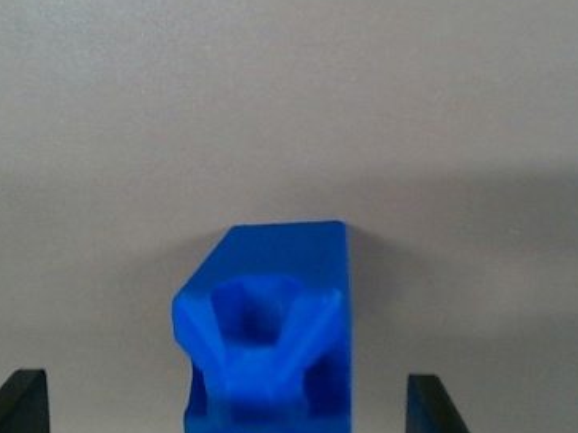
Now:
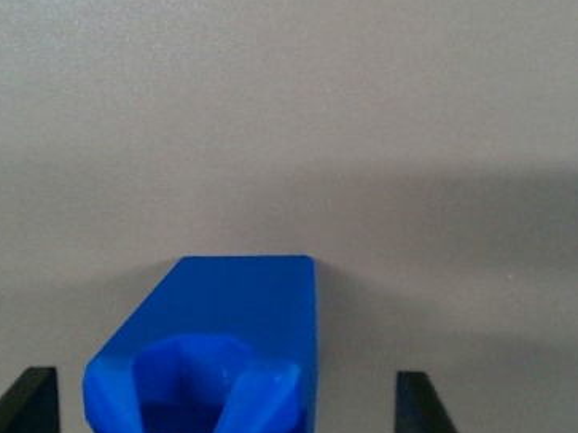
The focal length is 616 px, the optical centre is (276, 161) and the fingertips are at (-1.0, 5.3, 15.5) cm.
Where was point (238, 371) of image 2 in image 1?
[293, 298]
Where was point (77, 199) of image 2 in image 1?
[141, 180]
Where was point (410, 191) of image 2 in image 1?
[426, 164]
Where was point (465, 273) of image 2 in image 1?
[478, 234]
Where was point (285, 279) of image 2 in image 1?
[323, 238]
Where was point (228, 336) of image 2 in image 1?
[283, 275]
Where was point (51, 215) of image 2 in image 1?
[119, 195]
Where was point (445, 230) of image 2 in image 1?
[458, 197]
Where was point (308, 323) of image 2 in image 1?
[344, 269]
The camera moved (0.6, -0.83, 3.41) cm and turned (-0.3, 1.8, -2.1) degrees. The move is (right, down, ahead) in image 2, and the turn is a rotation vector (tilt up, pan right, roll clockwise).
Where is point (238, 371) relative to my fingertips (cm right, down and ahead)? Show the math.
In image 1: (293, 298)
Lens distortion: small
With the camera's turn undone = (293, 298) rotated by (0.3, -1.8, 2.1) degrees = (269, 295)
Shift in y = 295 - 371 = -76 px
Pixels from centre = 295 - 161 = 134 px
Depth = (focal length · move down - pixels from centre · move ahead) / shift = (616 · (-0.83) - 134 · 3.41) / (-76) = (-511.28 - 456.94) / (-76) = -968.22 / (-76) = 12.7 cm
Right of the camera = (x - centre x) · depth / focal length = (238 - 276) · 12.7 / 616 = -0.8 cm
Down from the camera = (y - centre y) · depth / focal length = (371 - 161) · 12.7 / 616 = 4.3 cm
Offset = (right, down, depth) - fingertips = (-0.8, 4.3, 12.7) - (-1.0, 5.3, 15.5) = (0.2, -1.0, -2.8) cm
Between the fingers? maybe
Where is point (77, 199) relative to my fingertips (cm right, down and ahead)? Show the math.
In image 1: (141, 180)
Lens distortion: small
With the camera's turn undone = (141, 180) rotated by (0.3, -1.8, 2.1) degrees = (120, 172)
Shift in x = 120 - 77 = 43 px
Pixels from centre = 120 - 276 = -156 px
Depth = (focal length · move right - pixels from centre · move ahead) / shift = (616 · 0.6 - (-156) · 3.41) / 43 = (369.6 - (-531.96)) / 43 = 901.56 / 43 = 21.0 cm
Right of the camera = (x - centre x) · depth / focal length = (77 - 276) · 21.0 / 616 = -6.8 cm
Down from the camera = (y - centre y) · depth / focal length = (199 - 161) · 21.0 / 616 = 1.3 cm
Offset = (right, down, depth) - fingertips = (-6.8, 1.3, 21.0) - (-1.0, 5.3, 15.5) = (-5.8, -4.0, 5.5) cm
Between the fingers? no
